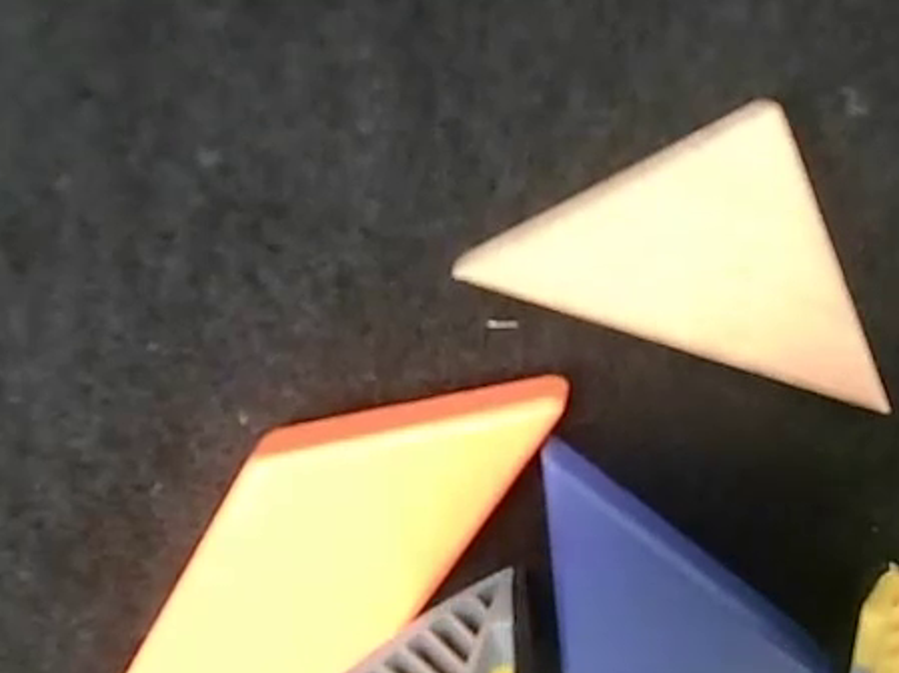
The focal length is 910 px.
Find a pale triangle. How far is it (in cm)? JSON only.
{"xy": [703, 261], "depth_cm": 9.0}
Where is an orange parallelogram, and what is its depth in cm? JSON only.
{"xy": [335, 561], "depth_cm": 10.1}
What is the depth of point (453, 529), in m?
0.100
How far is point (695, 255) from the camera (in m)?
0.089
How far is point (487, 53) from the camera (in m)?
0.088
